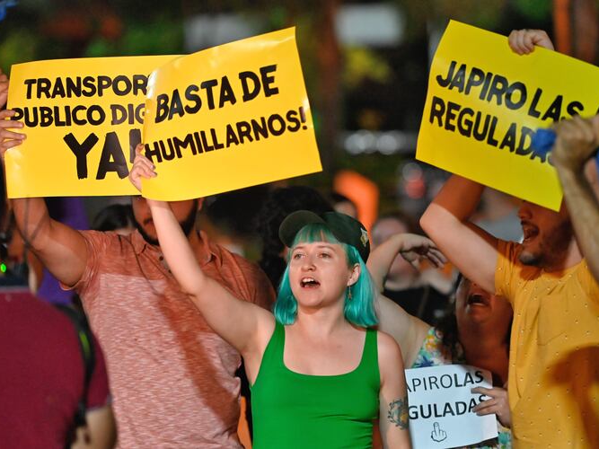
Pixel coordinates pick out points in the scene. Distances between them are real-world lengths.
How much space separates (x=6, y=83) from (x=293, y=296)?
1.43 m

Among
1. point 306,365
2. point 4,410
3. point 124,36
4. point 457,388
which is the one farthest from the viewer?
point 124,36

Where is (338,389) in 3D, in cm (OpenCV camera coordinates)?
(13, 55, 761)

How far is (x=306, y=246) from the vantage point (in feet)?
26.1

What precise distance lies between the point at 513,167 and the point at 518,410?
847mm

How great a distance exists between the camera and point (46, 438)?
5.60 metres

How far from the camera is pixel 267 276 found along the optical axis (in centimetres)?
930

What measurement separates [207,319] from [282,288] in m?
0.52

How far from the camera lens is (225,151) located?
7941mm

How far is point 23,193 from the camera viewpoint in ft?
27.3

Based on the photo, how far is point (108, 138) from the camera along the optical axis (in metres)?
8.46

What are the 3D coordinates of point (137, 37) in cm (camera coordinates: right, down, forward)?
(-230, -266, 3233)

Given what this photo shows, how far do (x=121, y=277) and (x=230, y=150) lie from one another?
2.30ft

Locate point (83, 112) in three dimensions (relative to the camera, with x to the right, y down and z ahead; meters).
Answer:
(-0.81, -0.42, 8.49)

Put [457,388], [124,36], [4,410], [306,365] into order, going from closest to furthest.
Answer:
[4,410]
[306,365]
[457,388]
[124,36]

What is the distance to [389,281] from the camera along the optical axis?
1235 centimetres

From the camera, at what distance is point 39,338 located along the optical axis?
18.4ft

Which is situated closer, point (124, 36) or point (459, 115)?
point (459, 115)

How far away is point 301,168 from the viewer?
25.8 ft

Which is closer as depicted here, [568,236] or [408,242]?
[568,236]

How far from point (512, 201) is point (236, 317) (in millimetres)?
8669

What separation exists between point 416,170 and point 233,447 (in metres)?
39.6

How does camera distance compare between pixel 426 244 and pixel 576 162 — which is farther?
pixel 426 244
